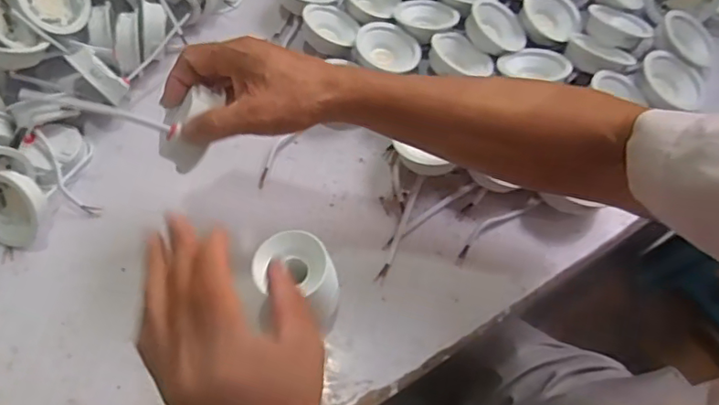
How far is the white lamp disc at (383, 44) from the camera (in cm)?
60.4
